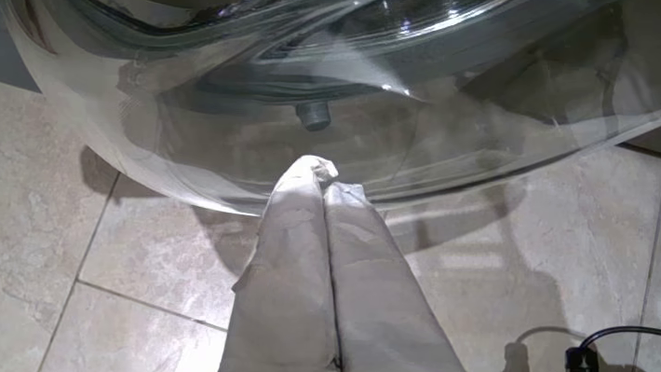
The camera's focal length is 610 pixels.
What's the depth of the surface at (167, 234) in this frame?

75.7 centimeters

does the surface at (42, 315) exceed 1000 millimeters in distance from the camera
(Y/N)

N

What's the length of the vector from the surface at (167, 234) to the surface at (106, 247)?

7.9 centimeters

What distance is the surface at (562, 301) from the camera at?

77.8 centimeters

